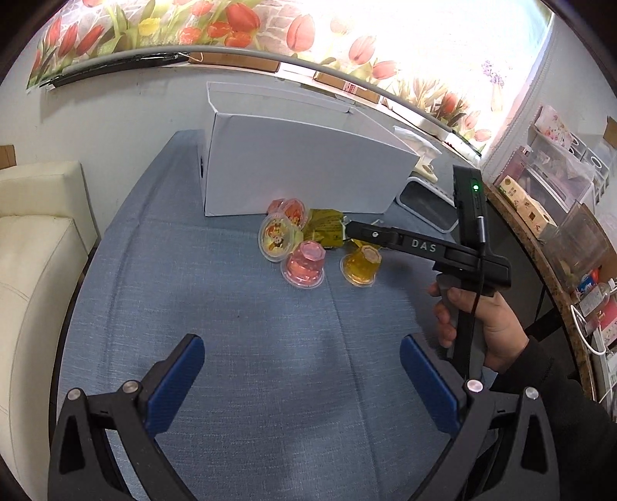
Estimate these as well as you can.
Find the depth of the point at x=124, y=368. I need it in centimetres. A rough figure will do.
Roughly 13 centimetres

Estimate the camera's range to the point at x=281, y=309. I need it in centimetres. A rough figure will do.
Roughly 21 centimetres

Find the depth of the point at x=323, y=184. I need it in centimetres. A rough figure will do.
Roughly 28 centimetres

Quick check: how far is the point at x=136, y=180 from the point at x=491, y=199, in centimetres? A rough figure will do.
Roughly 106 centimetres

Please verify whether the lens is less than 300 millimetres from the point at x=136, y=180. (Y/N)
N

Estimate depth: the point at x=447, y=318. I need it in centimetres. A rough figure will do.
Roughly 20 centimetres

